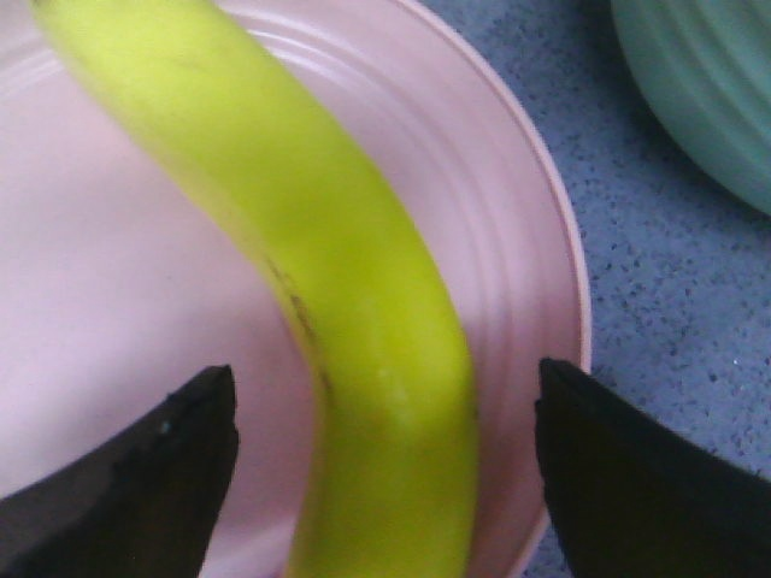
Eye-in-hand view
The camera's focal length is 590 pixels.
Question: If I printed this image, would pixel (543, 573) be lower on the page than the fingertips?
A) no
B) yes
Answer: B

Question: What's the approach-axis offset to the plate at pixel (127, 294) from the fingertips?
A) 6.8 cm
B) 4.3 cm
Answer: B

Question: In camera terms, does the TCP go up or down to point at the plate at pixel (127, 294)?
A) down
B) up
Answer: B

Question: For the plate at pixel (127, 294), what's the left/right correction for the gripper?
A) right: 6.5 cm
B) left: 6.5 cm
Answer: B

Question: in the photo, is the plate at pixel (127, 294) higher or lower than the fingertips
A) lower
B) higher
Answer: B

